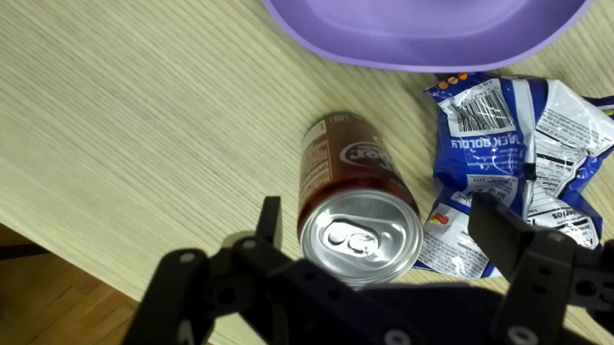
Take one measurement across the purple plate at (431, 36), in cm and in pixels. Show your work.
Actual span ≈ 14.1 cm
Edge pixels: (290, 36), (557, 36)
Span in pixels = 557 - 290 = 267 px
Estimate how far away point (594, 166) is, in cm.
20.8
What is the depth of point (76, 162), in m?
0.249
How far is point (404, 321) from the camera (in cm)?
7.2
